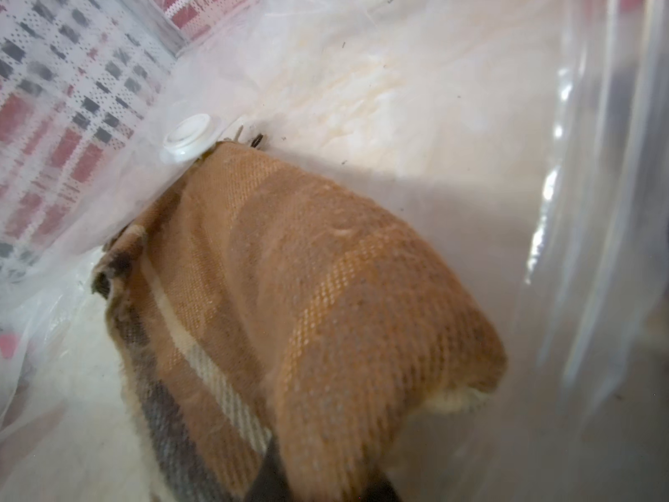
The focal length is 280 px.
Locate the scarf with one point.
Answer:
[325,304]

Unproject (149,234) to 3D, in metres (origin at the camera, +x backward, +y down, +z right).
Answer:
(-0.195, -0.012, -0.135)

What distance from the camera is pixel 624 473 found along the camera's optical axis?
88 mm

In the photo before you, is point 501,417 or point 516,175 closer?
point 501,417

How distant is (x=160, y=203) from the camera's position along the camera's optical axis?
0.666 ft

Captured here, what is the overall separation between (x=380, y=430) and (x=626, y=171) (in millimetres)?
133

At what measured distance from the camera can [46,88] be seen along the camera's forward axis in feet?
1.367

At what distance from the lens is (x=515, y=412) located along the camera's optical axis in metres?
0.104

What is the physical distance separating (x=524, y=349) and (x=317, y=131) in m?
0.186

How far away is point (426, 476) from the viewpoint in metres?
0.108

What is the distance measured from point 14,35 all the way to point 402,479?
2.261 feet

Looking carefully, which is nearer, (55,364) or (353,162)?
(353,162)

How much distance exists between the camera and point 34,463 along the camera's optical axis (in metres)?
0.232

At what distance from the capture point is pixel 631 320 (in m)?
0.100

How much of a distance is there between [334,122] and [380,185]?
0.252ft

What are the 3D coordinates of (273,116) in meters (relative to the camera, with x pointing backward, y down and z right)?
(-0.266, -0.121, -0.059)

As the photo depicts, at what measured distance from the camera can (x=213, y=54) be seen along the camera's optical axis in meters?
0.463
